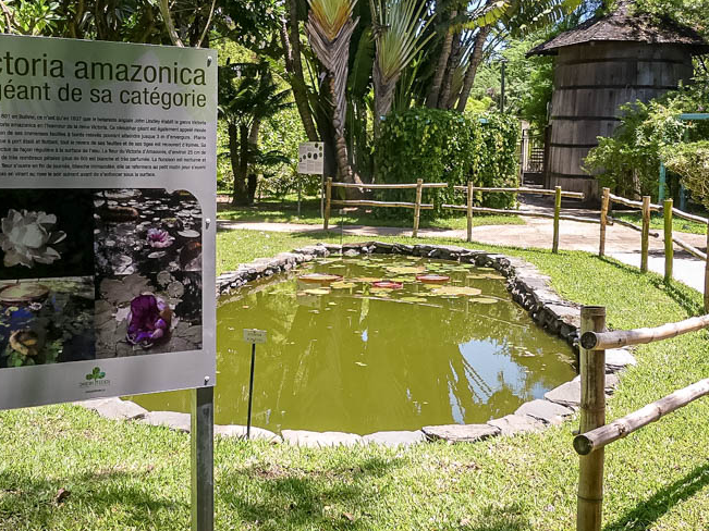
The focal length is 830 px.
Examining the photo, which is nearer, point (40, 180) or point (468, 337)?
point (40, 180)

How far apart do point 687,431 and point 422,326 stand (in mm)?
3592

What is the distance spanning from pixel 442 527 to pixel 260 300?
5.55m

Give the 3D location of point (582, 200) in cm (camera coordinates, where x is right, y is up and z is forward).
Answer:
(502, 143, 1832)

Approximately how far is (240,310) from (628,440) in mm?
4660

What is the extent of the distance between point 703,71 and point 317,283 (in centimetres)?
1127

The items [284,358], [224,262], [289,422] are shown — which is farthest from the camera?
[224,262]

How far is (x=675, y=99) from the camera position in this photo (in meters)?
15.9

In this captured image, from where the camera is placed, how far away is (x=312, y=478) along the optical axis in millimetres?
3649

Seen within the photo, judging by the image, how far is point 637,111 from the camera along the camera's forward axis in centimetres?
1690

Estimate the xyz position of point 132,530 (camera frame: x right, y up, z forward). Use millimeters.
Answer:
(-836, -998, 3092)

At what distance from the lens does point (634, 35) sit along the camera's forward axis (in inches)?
689

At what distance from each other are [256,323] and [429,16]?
10.0 metres

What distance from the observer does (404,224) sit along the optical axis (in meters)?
14.5

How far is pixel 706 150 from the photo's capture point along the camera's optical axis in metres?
10.3

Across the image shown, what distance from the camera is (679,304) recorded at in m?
7.55

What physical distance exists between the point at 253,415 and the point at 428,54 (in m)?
12.6

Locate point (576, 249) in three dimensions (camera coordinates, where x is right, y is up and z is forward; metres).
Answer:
(3.10, 0.22, 11.60)

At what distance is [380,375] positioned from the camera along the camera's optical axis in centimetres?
605

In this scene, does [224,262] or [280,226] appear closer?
[224,262]

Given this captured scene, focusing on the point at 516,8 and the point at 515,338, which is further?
the point at 516,8

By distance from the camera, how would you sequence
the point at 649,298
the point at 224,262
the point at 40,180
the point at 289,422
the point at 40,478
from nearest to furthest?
1. the point at 40,180
2. the point at 40,478
3. the point at 289,422
4. the point at 649,298
5. the point at 224,262

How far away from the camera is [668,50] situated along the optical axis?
17835 mm
